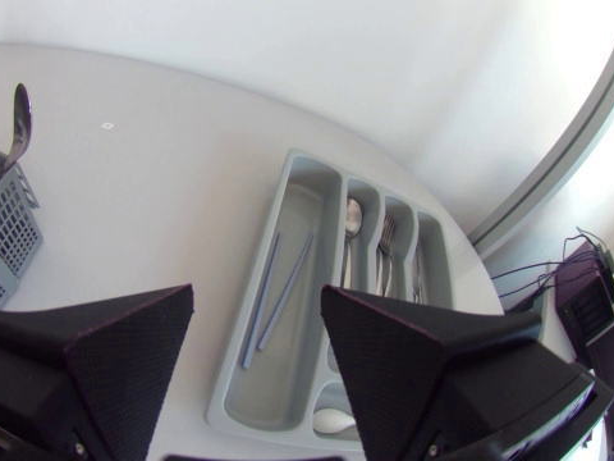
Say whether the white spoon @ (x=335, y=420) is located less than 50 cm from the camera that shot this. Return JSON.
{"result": true}
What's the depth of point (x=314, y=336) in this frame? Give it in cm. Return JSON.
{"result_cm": 28.1}
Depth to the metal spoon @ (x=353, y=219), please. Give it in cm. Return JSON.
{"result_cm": 42.5}
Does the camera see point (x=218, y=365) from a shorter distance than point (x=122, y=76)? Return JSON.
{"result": true}
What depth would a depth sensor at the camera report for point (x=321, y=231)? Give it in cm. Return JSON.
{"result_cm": 39.7}
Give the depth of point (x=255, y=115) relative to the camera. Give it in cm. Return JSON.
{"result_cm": 52.6}
